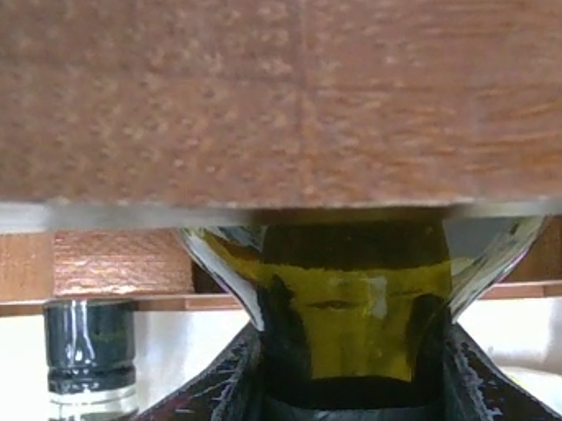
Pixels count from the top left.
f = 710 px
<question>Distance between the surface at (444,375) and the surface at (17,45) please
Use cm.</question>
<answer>9 cm</answer>
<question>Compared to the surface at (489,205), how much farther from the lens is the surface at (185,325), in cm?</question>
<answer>24 cm</answer>
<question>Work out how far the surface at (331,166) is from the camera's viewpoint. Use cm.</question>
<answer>4 cm</answer>
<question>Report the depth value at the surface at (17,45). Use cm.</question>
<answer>4 cm</answer>
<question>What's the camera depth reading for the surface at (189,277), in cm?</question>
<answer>13 cm</answer>
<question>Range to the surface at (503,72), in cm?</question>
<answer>4 cm</answer>
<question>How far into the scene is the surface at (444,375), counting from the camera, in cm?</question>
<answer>11 cm</answer>
